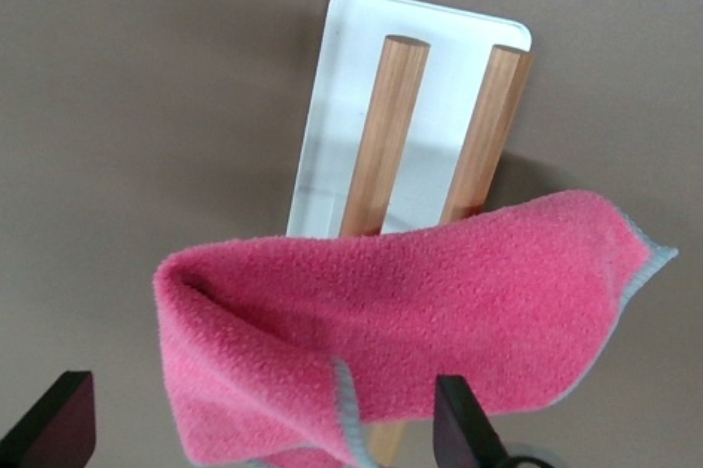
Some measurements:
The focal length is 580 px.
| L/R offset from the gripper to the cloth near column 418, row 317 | 2.0 inches to the right. |
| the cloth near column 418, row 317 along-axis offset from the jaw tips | 1.7 inches. |
